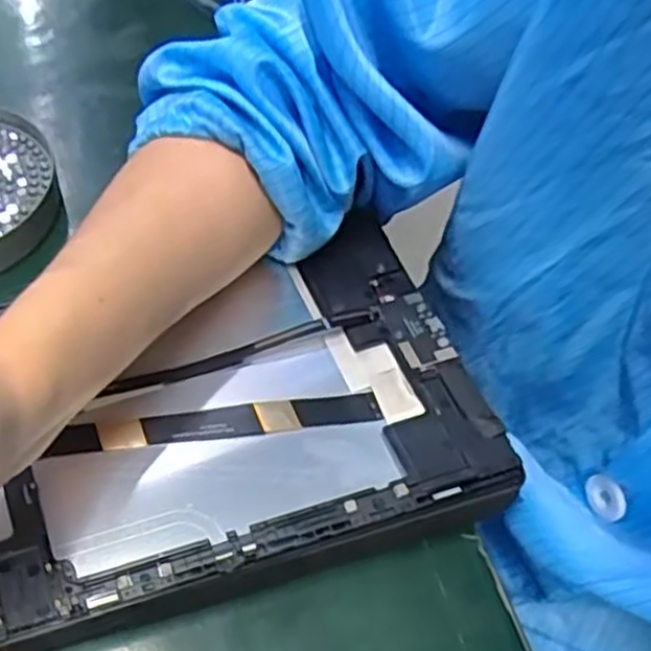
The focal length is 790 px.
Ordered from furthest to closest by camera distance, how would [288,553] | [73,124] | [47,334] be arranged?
[73,124], [288,553], [47,334]

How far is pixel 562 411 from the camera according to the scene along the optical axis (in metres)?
0.384

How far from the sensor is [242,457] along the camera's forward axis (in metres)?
0.312

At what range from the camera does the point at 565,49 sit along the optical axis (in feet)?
0.948

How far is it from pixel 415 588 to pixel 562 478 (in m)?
0.112

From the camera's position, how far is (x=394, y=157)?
0.341m

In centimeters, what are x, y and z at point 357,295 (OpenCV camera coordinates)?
(1.2, -1.1, 36.8)

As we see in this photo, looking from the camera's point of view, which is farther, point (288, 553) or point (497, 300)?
point (497, 300)

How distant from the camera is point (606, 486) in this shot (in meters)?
0.349

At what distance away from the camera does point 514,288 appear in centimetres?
36.2

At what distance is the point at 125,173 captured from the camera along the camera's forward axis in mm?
324

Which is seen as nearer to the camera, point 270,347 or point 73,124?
point 270,347

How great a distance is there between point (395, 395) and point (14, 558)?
16.5cm

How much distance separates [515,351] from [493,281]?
0.041 metres

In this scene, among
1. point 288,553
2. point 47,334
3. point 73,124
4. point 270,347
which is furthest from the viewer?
point 73,124

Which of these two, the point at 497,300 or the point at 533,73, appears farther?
the point at 497,300

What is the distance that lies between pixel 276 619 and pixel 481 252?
0.175 meters

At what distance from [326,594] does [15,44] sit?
417mm

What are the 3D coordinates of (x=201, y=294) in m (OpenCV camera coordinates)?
(-0.052, -0.012, 0.327)

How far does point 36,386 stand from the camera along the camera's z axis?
241mm

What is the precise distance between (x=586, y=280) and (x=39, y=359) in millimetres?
218

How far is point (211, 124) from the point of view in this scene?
0.323 m

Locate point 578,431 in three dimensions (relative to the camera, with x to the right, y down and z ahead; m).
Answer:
(0.109, 0.050, 0.376)
